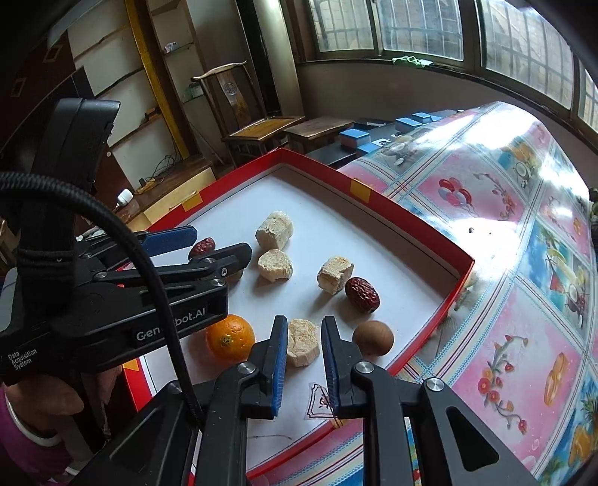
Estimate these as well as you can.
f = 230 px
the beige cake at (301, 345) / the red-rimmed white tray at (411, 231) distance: 5 in
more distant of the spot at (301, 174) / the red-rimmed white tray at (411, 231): the spot at (301, 174)
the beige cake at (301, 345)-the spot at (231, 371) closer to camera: the spot at (231, 371)
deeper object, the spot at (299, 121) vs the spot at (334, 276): the spot at (299, 121)
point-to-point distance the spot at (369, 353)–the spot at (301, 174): 9 in
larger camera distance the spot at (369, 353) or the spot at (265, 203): the spot at (265, 203)
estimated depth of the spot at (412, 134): 11 in
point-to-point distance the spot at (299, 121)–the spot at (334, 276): 58 in
